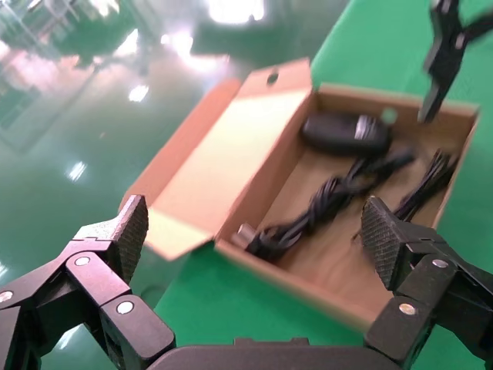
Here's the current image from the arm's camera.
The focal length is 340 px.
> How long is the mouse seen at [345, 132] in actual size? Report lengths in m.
About 0.103 m.
